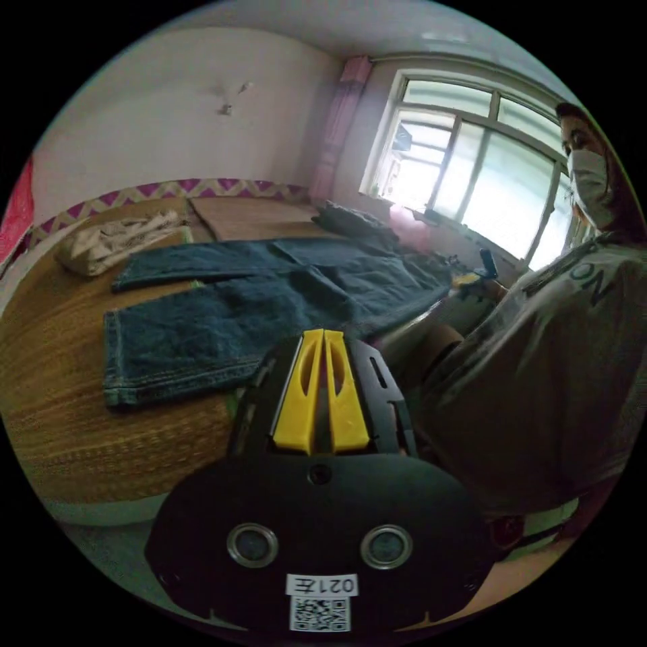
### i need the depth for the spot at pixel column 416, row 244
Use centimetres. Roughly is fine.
135 cm

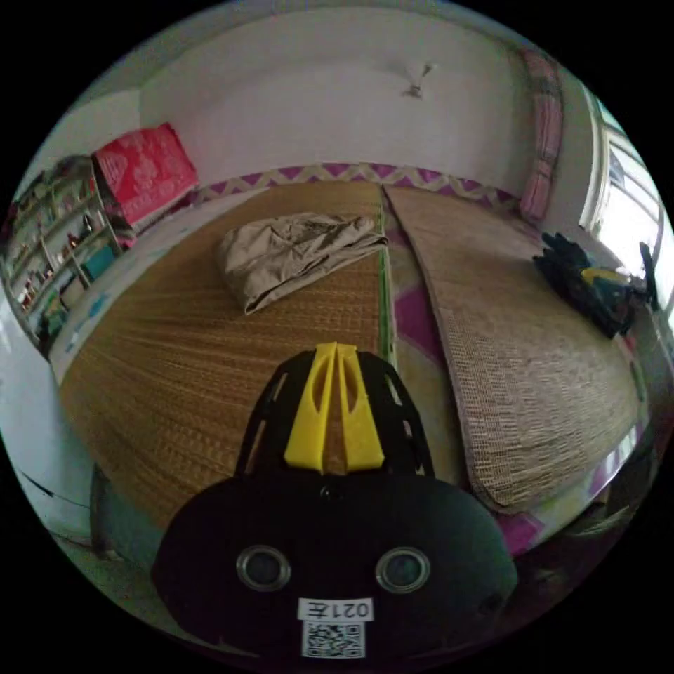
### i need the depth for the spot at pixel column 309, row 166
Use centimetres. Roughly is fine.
135 cm

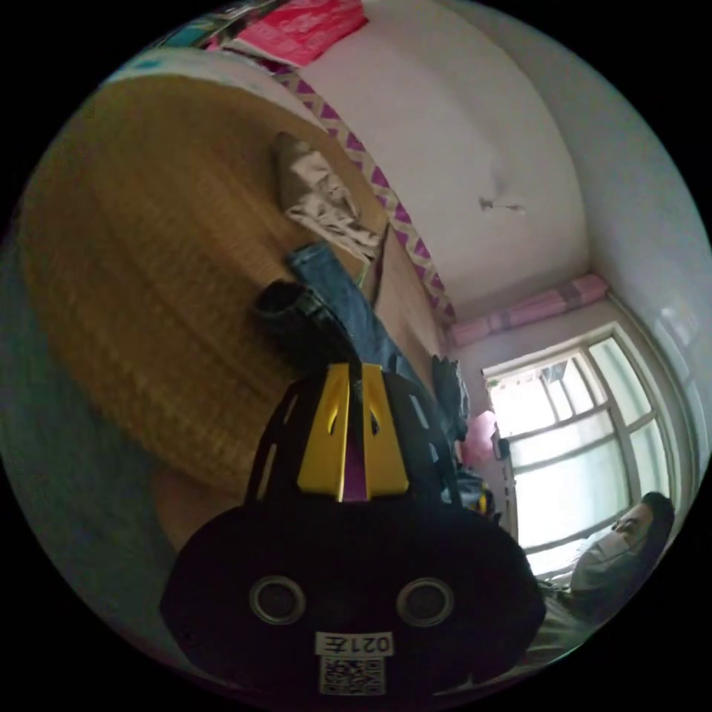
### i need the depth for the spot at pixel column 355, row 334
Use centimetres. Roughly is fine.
60 cm

